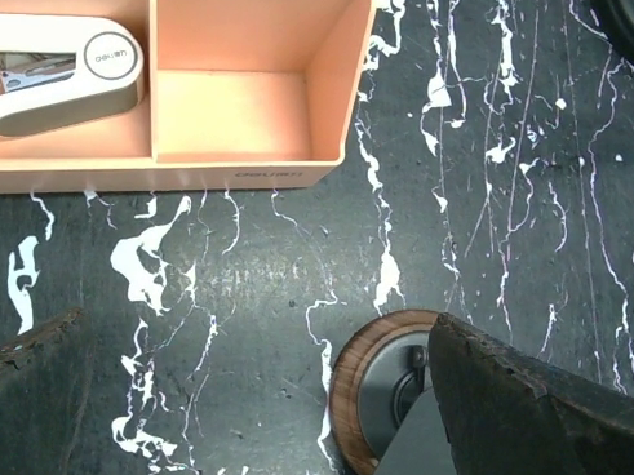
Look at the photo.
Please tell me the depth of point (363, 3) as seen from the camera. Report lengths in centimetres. 22.2
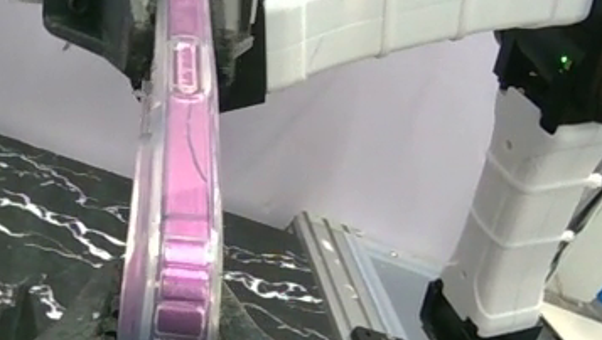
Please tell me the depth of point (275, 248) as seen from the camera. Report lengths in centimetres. 80.4
